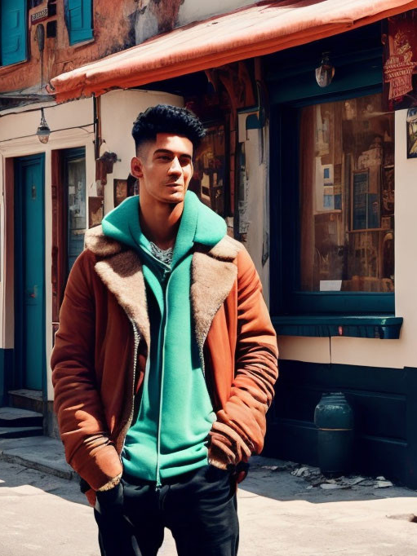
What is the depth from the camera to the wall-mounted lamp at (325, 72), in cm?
880.5
